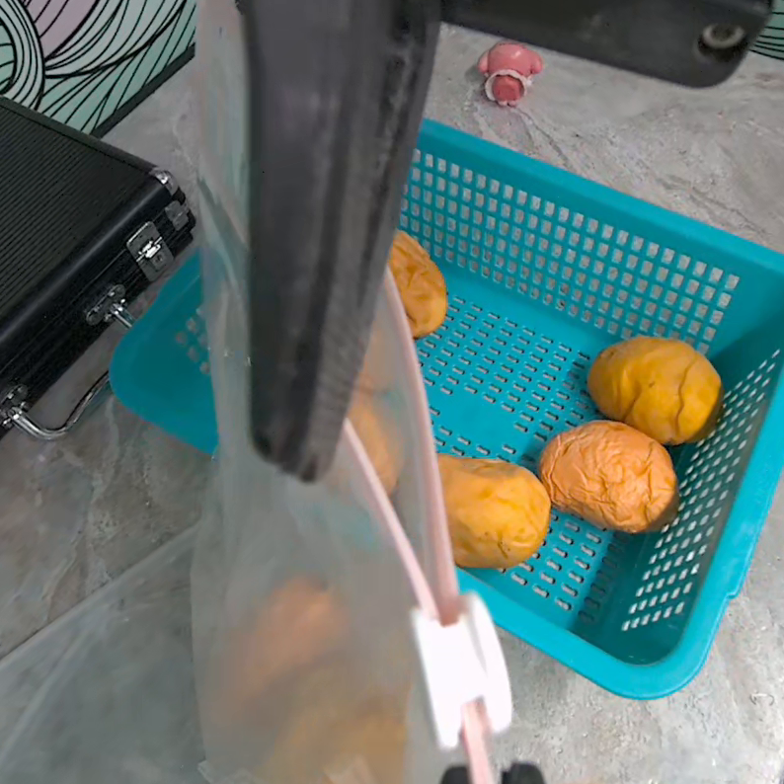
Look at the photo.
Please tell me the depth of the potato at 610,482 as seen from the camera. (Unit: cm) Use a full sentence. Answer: The range from the camera to the potato at 610,482 is 38.9 centimetres.
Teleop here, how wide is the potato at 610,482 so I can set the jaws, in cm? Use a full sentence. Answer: Measured across, the potato at 610,482 comes to 5.8 centimetres.
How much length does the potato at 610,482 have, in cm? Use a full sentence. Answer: A ruler laid along the potato at 610,482 would read about 8.3 centimetres.
